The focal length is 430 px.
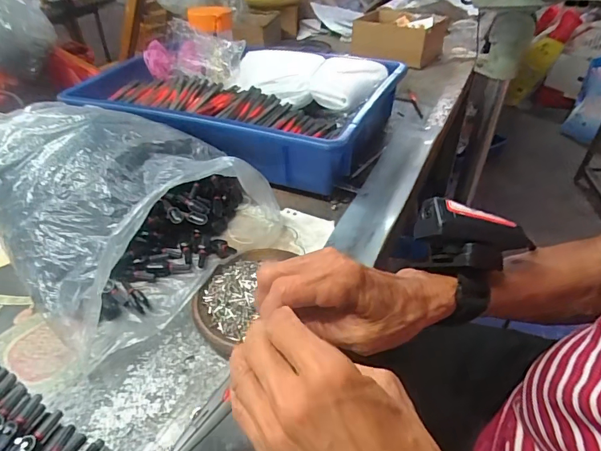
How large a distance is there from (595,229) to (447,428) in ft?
4.81

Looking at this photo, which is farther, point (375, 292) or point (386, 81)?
point (386, 81)

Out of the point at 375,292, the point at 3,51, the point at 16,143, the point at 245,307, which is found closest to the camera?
the point at 375,292

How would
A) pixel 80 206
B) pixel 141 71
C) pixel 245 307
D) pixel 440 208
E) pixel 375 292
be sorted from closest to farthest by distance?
1. pixel 375 292
2. pixel 440 208
3. pixel 245 307
4. pixel 80 206
5. pixel 141 71

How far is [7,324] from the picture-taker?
1.168 ft

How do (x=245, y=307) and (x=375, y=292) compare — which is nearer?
(x=375, y=292)

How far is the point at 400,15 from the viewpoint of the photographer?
87.2 cm

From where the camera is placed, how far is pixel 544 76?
1.94m

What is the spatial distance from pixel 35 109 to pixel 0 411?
346 mm

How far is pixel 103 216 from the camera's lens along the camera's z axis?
1.270ft

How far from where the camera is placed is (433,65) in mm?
813

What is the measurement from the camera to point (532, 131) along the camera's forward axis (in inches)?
79.49

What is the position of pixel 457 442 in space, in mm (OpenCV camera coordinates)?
(146, 205, 427)

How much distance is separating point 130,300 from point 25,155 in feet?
0.69

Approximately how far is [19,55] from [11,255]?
1.999ft

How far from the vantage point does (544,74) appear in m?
1.94

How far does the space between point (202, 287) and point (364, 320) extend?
6.24 inches

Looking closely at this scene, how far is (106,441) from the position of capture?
28.4 centimetres

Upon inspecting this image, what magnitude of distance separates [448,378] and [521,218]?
1337mm

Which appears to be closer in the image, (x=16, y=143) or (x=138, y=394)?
(x=138, y=394)

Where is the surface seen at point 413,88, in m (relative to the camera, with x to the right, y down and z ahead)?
(0.185, -0.230, 0.733)

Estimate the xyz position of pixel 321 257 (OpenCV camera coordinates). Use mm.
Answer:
(13, 21, 286)

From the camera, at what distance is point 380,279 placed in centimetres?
27.8
